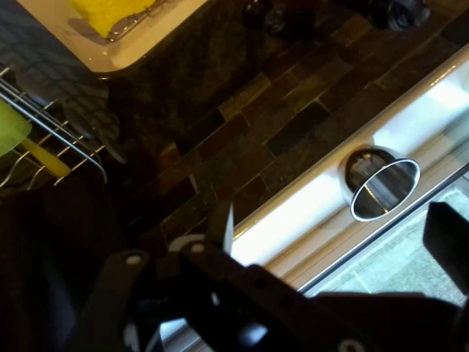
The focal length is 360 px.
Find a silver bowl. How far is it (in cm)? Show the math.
Position in the image: (386, 189)
Opposite edges: (345, 191), (419, 167)
Apparent span = sqrt((419 - 345)**2 + (191 - 167)**2) = 78 px
Real span ~ 8.7 cm
Depth = focal length * real span / apparent span = 360 * 8.7 / 78 = 40.2 cm
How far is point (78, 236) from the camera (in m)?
0.463
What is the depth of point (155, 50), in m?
0.539
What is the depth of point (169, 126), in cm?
61.7
